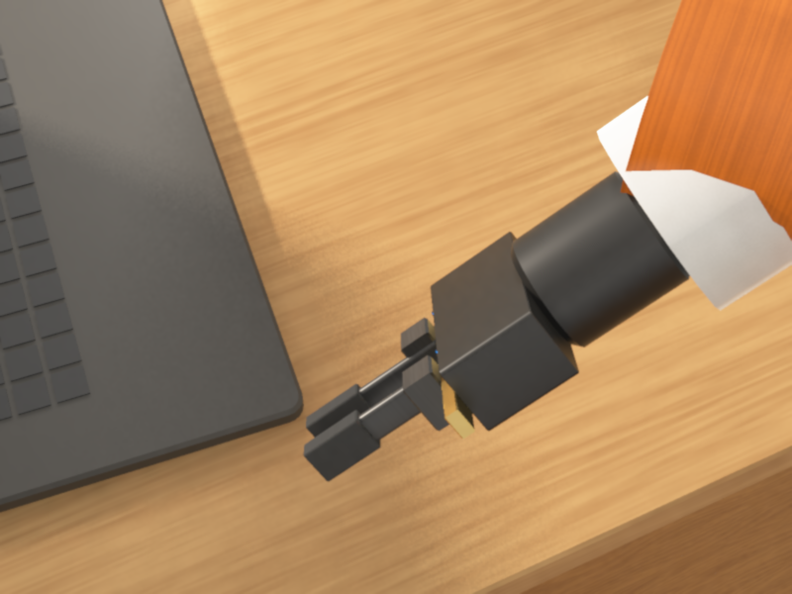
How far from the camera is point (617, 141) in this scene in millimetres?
492

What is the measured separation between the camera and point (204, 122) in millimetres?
738

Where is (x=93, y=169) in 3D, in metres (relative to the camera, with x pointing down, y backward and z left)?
(-0.068, -0.719, 0.162)

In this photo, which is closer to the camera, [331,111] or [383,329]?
[383,329]

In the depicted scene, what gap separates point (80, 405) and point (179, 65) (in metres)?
0.216

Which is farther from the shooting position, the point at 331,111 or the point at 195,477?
the point at 331,111

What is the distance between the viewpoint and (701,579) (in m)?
1.293

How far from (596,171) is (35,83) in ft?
1.038

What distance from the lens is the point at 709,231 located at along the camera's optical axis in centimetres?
47.3

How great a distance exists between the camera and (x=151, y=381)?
2.143 feet

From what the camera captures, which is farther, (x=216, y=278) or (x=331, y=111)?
(x=331, y=111)

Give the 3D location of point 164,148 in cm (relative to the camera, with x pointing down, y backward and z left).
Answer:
(-8.0, -72.6, 12.5)

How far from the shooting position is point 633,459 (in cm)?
64.8

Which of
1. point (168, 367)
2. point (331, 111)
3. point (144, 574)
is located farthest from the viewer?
point (331, 111)

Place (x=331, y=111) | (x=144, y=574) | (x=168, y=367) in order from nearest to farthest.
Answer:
(x=144, y=574) → (x=168, y=367) → (x=331, y=111)

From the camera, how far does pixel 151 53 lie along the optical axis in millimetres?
761

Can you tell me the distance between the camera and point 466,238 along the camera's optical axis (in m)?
0.713

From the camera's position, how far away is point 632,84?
0.769 meters

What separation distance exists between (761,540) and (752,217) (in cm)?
91.5

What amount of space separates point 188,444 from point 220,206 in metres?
0.137

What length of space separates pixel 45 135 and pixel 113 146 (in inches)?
1.52

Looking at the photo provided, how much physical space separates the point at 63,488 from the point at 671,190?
0.324m

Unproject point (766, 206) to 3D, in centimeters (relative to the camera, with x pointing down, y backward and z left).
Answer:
(-3.2, -46.9, -13.0)
